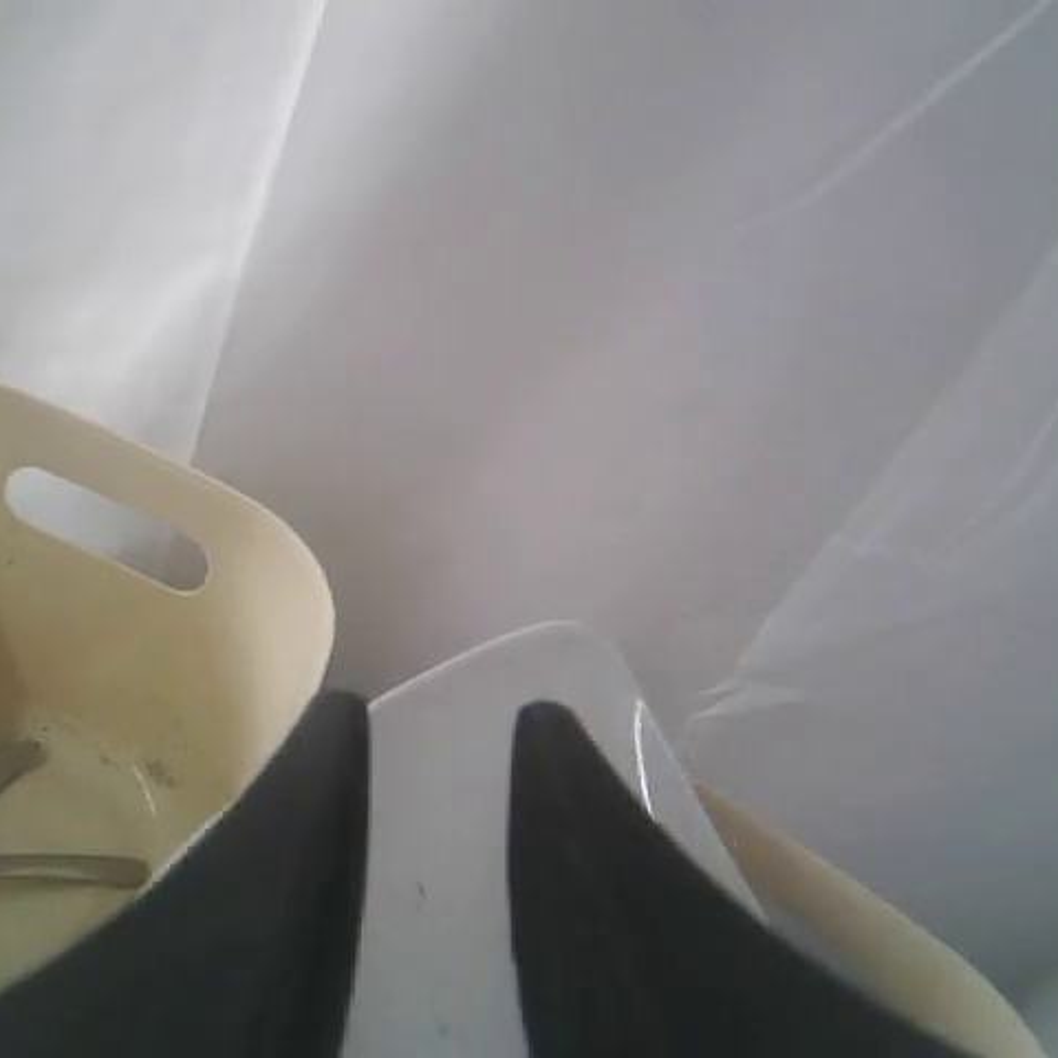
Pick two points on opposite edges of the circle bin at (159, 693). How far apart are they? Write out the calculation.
Real span: about 15.5 cm
Opposite edges: (22, 849), (46, 406)
Span in the image = sqrt((46 - 22)^2 + (849 - 406)^2) = 444 px
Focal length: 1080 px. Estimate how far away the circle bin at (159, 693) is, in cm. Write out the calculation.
Depth = focal length * real span / span in the image = 1080 * 15.5 / 444 = 37.7 cm
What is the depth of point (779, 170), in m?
0.33
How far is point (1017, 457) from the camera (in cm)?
37.2
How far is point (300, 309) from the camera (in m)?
0.41
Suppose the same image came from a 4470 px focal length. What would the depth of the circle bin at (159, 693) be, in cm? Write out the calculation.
Depth = focal length * real span / span in the image = 4470 * 15.5 / 444 = 156.0 cm
